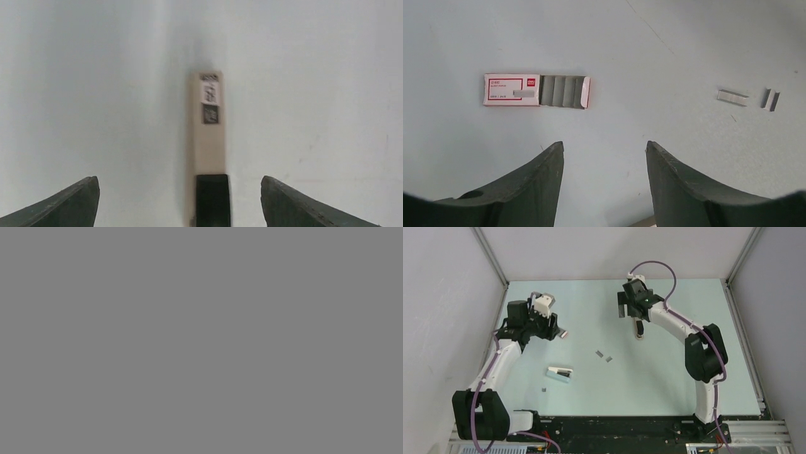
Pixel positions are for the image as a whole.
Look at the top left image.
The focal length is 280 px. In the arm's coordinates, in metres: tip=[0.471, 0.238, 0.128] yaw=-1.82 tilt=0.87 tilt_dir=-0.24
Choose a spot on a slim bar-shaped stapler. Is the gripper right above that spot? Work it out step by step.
Slim bar-shaped stapler: pixel (209, 157)
Going straight down, the gripper lands at: (180, 167)
Gap right in the picture ≈ 0.022 m
Gap up in the picture ≈ 0.012 m
Picture right, in the arm's axes = (cos(yaw), sin(yaw)) = (cos(-1.82), sin(-1.82)) = (-0.247, -0.969)
Picture up, in the arm's axes = (-sin(yaw), cos(yaw)) = (0.969, -0.247)
Move = gap right × picture right + gap up × picture up = 0.022 × (-0.247, -0.969) + 0.012 × (0.969, -0.247) = (0.006, -0.024) m
New position = tip + move = (0.471, 0.238) + (0.006, -0.024) = (0.477, 0.214) m
Length of the move = √(0.006² + (-0.024)²) = 0.025 m
Lined up (within 0.02 m)? 0.025 ≥ 0.02, so no
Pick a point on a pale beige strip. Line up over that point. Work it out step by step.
Pale beige strip: pixel (210, 142)
Going straight down, the gripper lands at: (180, 167)
Gap right in the picture ≈ 0.022 m
Gap up in the picture ≈ 0.022 m
Picture right, in the arm's axes = (cos(yaw), sin(yaw)) = (cos(-1.82), sin(-1.82)) = (-0.247, -0.969)
Picture up, in the arm's axes = (-sin(yaw), cos(yaw)) = (0.969, -0.247)
Move = gap right × picture right + gap up × picture up = 0.022 × (-0.247, -0.969) + 0.022 × (0.969, -0.247) = (0.016, -0.027) m
New position = tip + move = (0.471, 0.238) + (0.016, -0.027) = (0.487, 0.211) m
Length of the move = √(0.016² + (-0.027)²) = 0.031 m
Lined up to begin with (within 0.02 m)? 0.031 ≥ 0.02, so no
